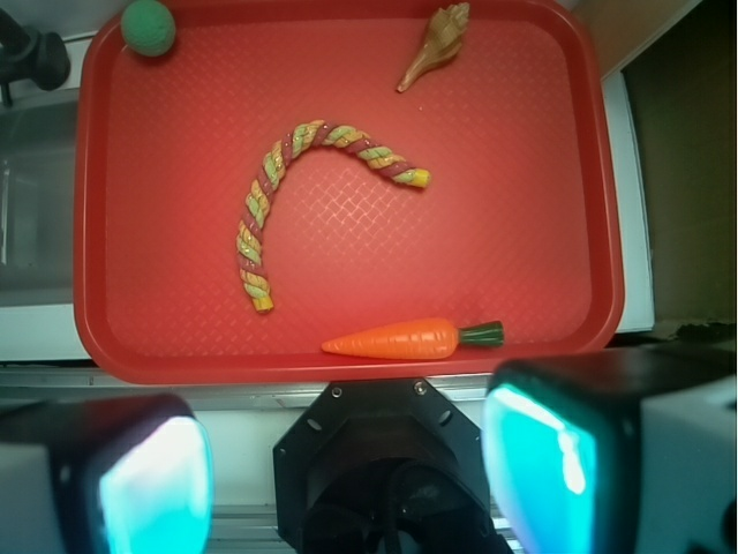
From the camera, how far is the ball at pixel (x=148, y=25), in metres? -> Its depth is about 0.275 metres.
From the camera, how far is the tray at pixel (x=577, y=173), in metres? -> Its depth is about 0.295 metres.
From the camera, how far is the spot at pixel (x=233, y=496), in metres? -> Its depth is about 0.281 metres.
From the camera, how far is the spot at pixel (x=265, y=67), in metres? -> Its depth is about 0.299 metres.
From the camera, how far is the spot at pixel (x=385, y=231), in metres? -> Its depth is about 0.290 metres.
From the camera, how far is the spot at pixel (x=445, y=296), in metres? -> Its depth is about 0.288 metres.
